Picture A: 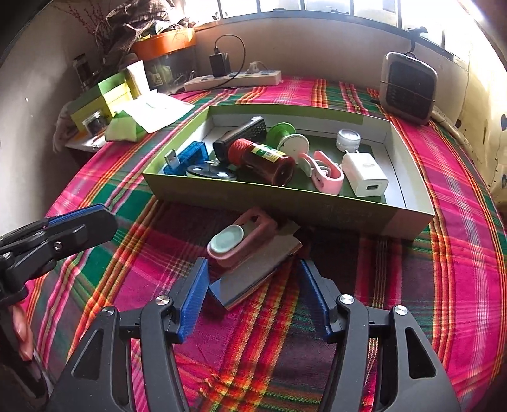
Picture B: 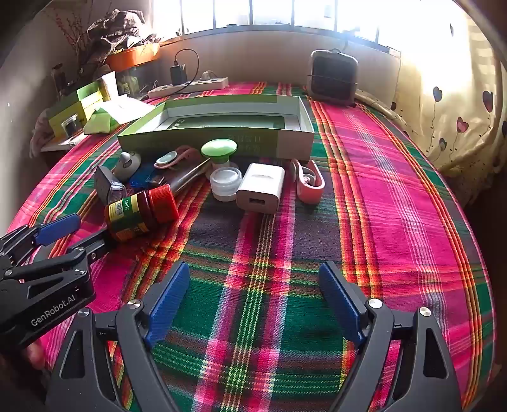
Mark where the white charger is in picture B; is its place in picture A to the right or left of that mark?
Right
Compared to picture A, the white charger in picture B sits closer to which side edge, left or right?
Left
